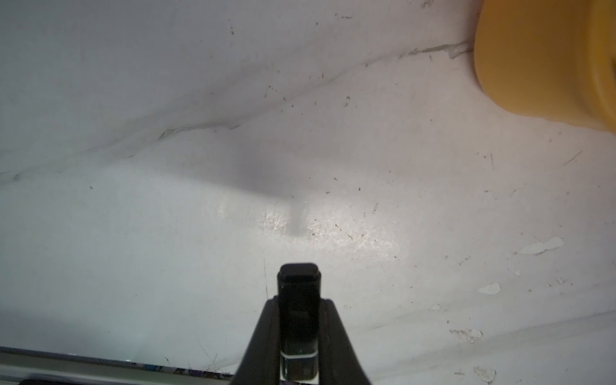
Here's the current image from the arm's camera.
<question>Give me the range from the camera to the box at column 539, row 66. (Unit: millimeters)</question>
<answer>83</answer>
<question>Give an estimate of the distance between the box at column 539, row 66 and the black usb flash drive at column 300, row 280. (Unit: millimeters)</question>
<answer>121</answer>
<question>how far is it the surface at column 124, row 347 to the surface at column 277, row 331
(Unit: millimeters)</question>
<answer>194</answer>
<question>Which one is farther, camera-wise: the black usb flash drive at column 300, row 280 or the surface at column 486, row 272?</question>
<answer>surface at column 486, row 272</answer>
